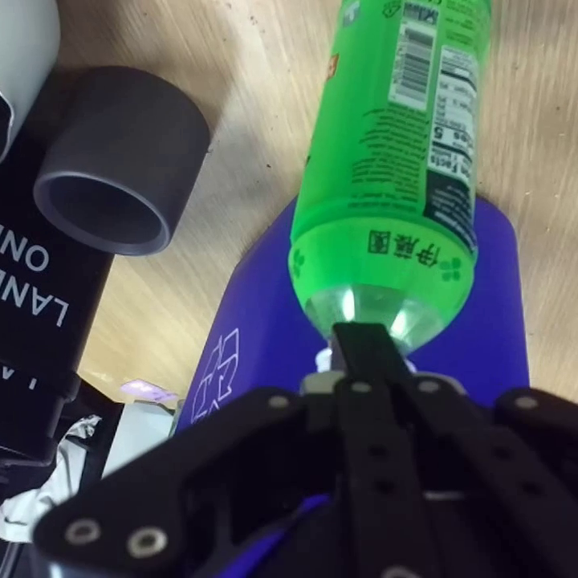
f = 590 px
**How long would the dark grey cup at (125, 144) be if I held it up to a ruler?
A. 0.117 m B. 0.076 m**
A

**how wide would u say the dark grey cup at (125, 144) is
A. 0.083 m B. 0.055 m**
A

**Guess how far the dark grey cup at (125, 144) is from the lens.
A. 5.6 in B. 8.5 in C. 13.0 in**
C

